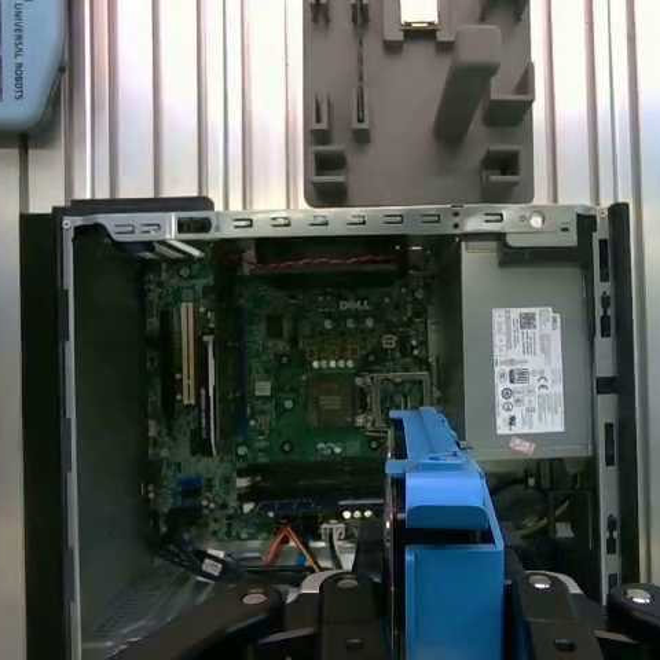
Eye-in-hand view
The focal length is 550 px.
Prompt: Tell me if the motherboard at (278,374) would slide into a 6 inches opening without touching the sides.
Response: No.

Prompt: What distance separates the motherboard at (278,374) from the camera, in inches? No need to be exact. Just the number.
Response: 19

